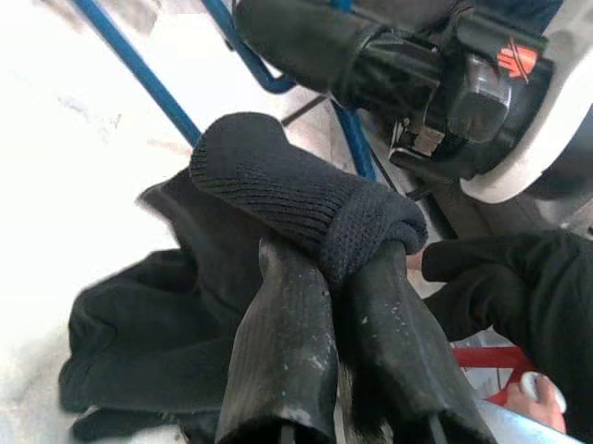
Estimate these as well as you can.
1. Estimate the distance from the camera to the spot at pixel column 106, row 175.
That's 78.5cm.
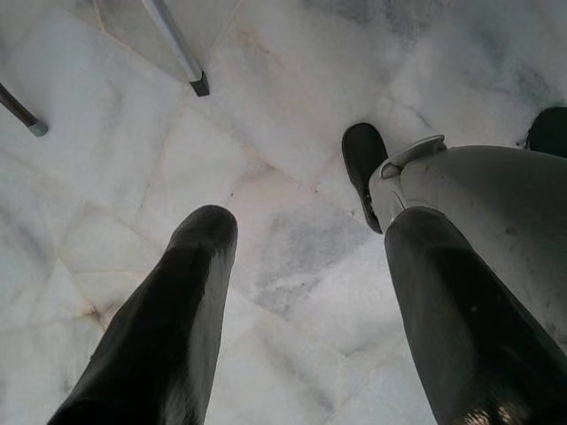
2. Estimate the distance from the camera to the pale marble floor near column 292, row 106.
That's 58.8cm.
